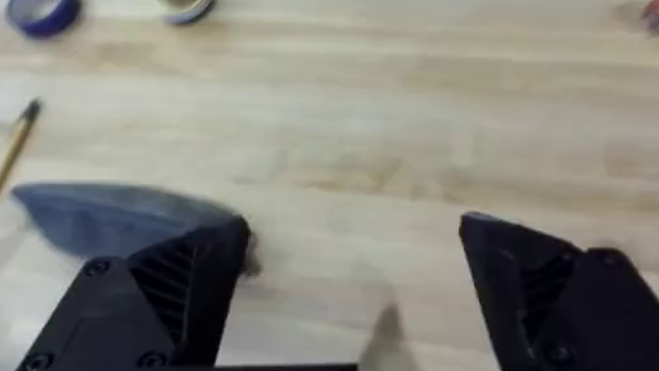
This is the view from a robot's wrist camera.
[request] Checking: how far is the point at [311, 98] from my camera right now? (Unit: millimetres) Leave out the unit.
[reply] 545
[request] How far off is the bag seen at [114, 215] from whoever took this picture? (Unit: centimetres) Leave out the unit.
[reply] 42.8
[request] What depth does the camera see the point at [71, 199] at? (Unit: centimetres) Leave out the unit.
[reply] 43.6
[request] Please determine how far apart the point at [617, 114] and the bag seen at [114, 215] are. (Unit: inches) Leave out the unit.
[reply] 19.4
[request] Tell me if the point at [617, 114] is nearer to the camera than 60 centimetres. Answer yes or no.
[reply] Yes.
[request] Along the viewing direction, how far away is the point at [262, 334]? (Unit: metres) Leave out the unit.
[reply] 0.444
